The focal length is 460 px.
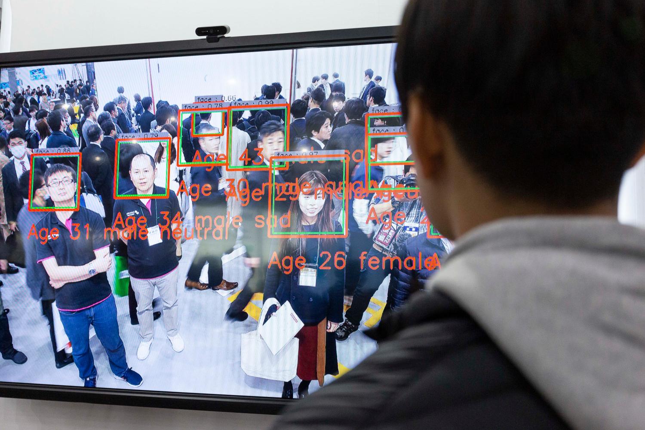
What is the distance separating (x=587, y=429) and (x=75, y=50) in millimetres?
1833

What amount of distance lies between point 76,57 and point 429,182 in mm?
1608

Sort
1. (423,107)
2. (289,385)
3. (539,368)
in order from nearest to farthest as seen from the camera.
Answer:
(539,368)
(423,107)
(289,385)

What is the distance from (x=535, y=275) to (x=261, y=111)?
1.26 m

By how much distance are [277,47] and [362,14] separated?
350 millimetres

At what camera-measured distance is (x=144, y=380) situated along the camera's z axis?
1503 mm

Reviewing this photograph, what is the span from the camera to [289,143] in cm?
147

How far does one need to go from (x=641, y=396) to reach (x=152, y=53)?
1630mm

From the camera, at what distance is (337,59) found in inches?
57.1

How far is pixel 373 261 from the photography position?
1.40m

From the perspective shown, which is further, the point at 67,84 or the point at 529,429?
the point at 67,84

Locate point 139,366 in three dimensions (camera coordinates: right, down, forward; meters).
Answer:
(-0.60, 0.50, 1.50)

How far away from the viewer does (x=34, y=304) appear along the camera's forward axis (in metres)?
1.60

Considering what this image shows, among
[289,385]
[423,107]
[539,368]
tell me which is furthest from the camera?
[289,385]

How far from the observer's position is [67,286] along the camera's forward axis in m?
1.57

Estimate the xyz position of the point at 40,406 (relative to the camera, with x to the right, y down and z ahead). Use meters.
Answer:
(-1.04, 0.71, 1.69)

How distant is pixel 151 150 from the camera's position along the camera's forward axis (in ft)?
5.07

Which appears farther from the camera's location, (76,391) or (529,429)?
(76,391)

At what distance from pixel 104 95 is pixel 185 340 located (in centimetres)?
88

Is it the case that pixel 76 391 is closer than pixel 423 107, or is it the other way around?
pixel 423 107

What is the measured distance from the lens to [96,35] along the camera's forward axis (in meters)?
1.78

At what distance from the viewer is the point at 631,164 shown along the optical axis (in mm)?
396

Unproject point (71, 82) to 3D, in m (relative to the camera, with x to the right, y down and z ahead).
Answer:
(-0.89, -0.47, 1.63)
